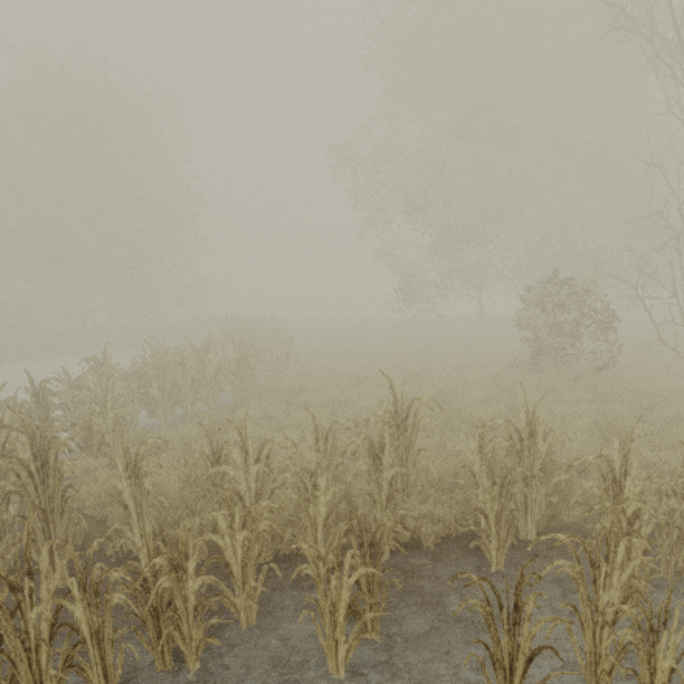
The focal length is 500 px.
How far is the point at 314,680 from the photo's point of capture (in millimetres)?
4202

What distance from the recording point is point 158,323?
29874mm

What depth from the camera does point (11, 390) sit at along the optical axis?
65.9 ft

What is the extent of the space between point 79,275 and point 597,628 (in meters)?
32.8

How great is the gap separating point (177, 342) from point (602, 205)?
23166 mm

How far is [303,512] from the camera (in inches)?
216

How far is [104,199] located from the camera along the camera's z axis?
28189mm

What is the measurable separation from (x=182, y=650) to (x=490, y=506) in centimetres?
331

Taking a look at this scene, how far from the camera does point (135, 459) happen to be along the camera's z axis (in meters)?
6.17

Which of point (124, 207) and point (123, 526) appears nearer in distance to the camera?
point (123, 526)

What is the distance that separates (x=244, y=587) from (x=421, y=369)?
11.6m

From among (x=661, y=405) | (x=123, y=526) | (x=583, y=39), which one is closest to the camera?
(x=123, y=526)

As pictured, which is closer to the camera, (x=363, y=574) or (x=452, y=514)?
(x=363, y=574)

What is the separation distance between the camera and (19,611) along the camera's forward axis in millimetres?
3831

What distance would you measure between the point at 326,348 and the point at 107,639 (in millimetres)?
17691

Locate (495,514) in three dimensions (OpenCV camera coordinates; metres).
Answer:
(1.70, 1.89, 5.25)

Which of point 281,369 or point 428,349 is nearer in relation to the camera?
point 281,369

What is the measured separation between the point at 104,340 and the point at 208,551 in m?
23.9

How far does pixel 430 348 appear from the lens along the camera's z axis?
1971cm

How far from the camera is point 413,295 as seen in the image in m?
25.3

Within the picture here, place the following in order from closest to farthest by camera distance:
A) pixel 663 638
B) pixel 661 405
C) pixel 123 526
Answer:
pixel 663 638
pixel 123 526
pixel 661 405

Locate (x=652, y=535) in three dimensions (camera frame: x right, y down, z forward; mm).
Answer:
(3836, 2400, 5673)
